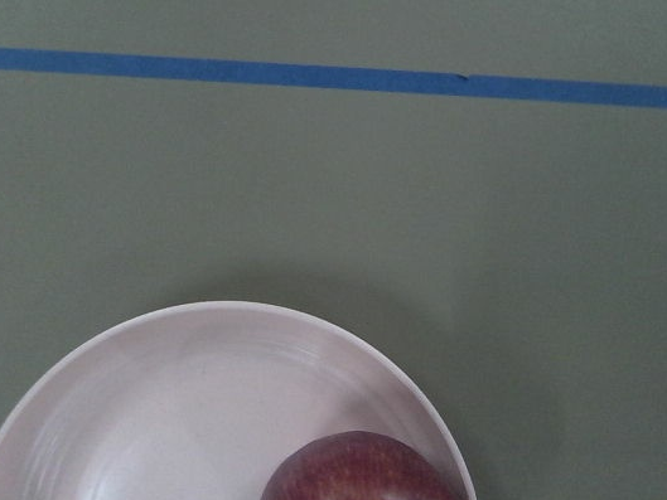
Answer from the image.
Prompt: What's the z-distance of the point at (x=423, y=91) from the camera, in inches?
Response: Estimated at 10.3 inches.

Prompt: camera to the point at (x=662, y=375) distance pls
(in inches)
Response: It's 10.0 inches away.

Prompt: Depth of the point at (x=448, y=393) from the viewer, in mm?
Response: 254 millimetres or so.

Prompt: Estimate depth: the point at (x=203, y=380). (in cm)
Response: It's 24.6 centimetres away.

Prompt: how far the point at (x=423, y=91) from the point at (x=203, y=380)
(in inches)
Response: approx 6.2 inches

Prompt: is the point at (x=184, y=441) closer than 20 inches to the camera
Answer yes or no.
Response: Yes

